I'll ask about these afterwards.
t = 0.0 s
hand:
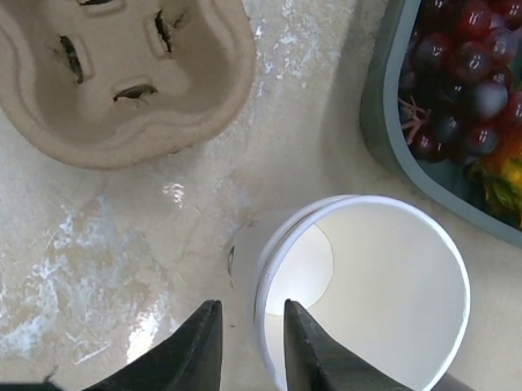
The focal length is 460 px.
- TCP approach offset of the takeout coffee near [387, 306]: 3 centimeters
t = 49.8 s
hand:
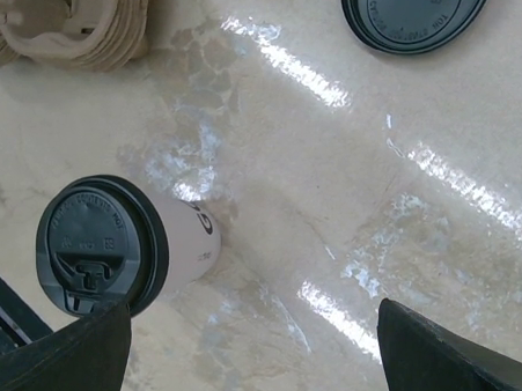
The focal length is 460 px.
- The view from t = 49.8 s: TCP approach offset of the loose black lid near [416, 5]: 23 centimeters
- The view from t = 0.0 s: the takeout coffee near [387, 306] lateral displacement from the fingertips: right: 6 centimeters
